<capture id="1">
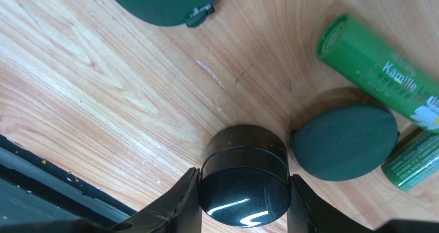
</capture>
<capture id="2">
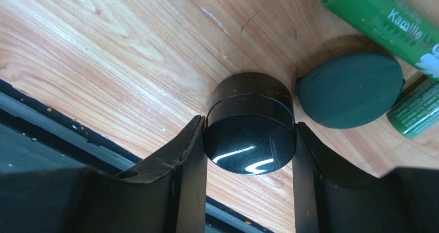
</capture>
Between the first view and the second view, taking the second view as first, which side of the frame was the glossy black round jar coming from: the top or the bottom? the top
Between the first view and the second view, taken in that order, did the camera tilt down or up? down
